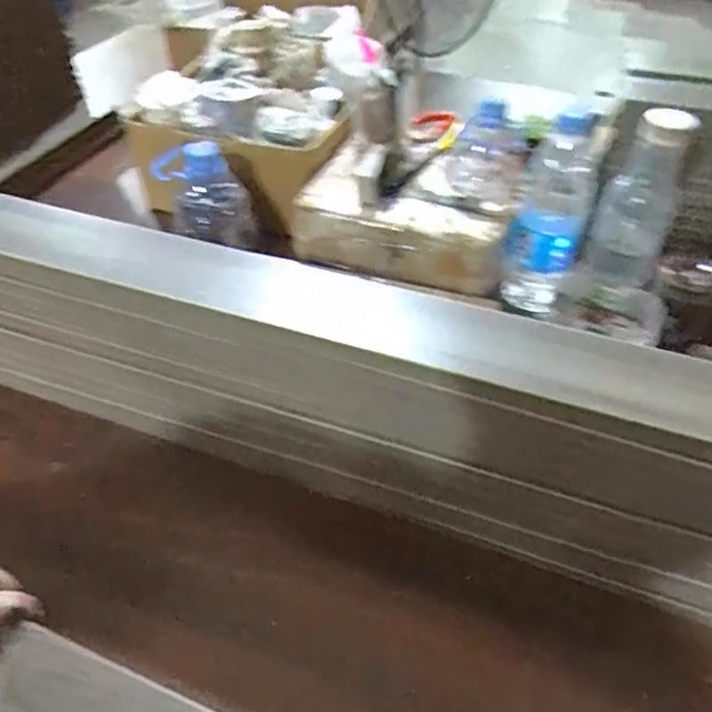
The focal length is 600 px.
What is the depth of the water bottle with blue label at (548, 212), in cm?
60.1
